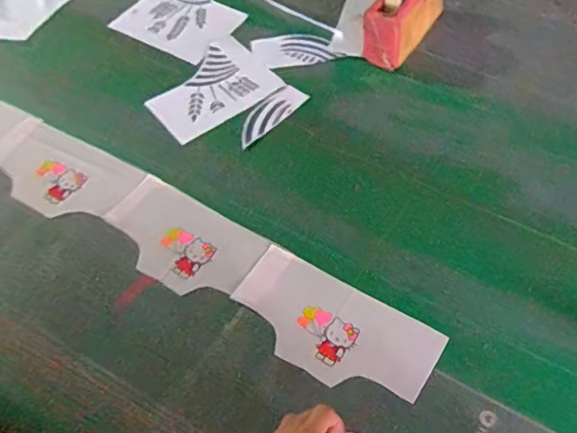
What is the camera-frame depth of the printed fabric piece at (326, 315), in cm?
68.2
